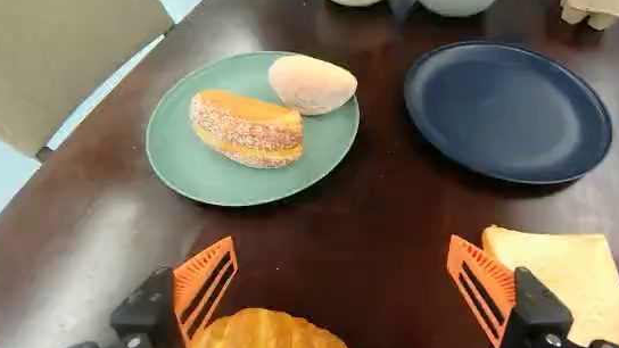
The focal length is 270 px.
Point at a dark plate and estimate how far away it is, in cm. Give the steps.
Location: (508, 116)
Opposite edges: (406, 80), (610, 146)
Span in the image = √((610 − 406)² + (146 − 80)²) = 214 px
Actual span ≈ 25.8 cm
Distance = focal length × actual span ÷ span in the image = 270 × 25.8 ÷ 214 = 32.6 cm
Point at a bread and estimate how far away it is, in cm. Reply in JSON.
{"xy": [564, 275], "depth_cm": 23.5}
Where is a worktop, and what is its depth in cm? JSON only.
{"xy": [365, 224], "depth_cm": 28.0}
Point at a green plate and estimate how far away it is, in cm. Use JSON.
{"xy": [178, 162], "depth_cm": 30.4}
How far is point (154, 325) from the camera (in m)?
0.104
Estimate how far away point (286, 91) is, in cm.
32.7
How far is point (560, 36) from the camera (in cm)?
45.0
